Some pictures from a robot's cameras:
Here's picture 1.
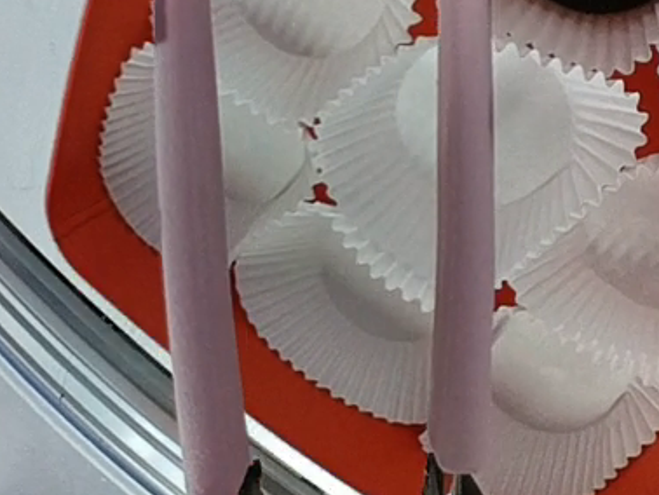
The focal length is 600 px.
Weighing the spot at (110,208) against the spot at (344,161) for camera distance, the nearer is the spot at (344,161).
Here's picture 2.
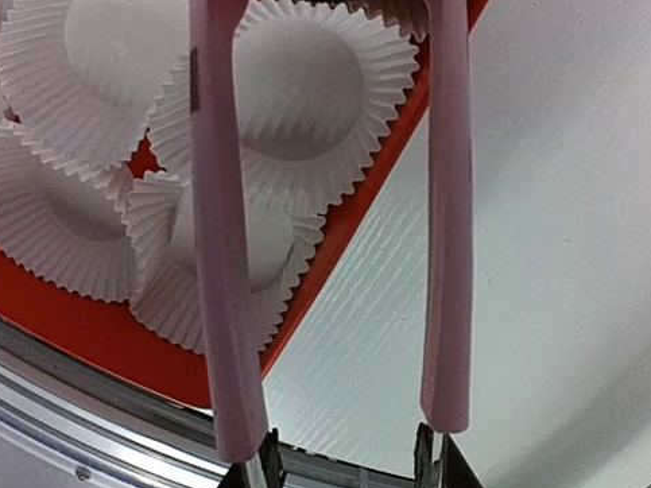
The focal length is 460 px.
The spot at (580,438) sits 24 cm from the camera.
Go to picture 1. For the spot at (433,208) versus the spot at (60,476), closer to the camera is the spot at (433,208).
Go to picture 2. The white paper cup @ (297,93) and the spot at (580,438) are 26 cm apart.
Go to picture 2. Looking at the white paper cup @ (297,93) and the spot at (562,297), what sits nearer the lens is the white paper cup @ (297,93).
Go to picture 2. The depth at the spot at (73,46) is 12 cm.
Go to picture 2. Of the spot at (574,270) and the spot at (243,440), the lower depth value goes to the spot at (243,440).
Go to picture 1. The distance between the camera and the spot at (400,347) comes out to 18 cm.
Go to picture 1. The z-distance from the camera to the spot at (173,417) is 28 cm.
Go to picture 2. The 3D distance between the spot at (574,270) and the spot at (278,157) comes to 13 cm.
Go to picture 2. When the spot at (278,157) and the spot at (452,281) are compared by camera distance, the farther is the spot at (278,157).
